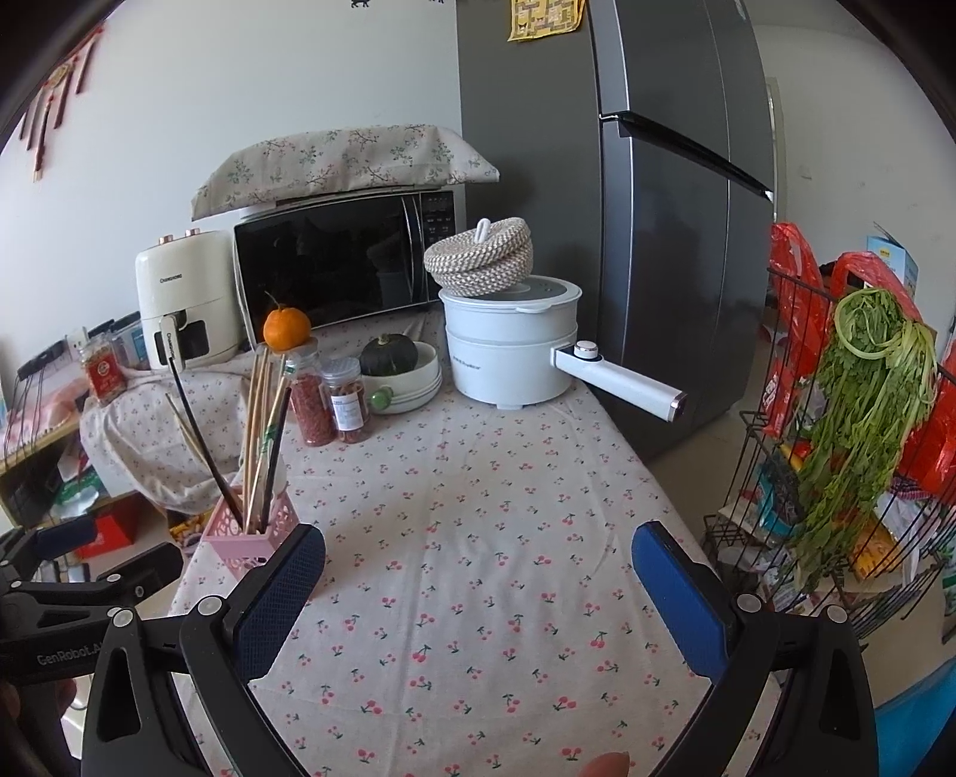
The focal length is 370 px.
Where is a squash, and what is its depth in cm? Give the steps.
Position in the image: (389, 354)
Endpoints: (360, 355), (417, 355)
Apparent size = 417 - 360 = 57 px
Actual size ≈ 9.6 cm
Depth = focal length * actual size / apparent size = 370 * 9.6 / 57 = 62.3 cm
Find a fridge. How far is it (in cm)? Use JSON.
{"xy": [625, 133], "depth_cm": 44.1}
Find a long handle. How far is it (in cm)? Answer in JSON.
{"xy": [662, 400], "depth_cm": 41.4}
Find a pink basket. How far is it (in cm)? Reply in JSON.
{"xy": [240, 551], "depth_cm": 25.7}
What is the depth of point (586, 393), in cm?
62.9
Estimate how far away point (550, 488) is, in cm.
43.8
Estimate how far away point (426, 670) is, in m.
0.249
